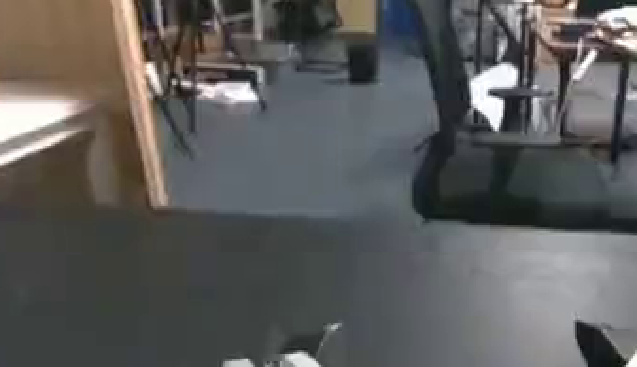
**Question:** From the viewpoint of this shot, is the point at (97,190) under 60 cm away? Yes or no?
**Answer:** no

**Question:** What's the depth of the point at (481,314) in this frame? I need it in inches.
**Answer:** Depth: 17.8 in.

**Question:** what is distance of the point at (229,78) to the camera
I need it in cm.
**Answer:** Depth: 521.3 cm.

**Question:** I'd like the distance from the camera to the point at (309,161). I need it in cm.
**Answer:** It's roughly 353.6 cm from the lens.

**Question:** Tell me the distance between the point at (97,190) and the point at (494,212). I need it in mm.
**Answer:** It's about 926 mm.

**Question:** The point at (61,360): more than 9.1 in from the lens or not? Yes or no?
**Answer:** yes

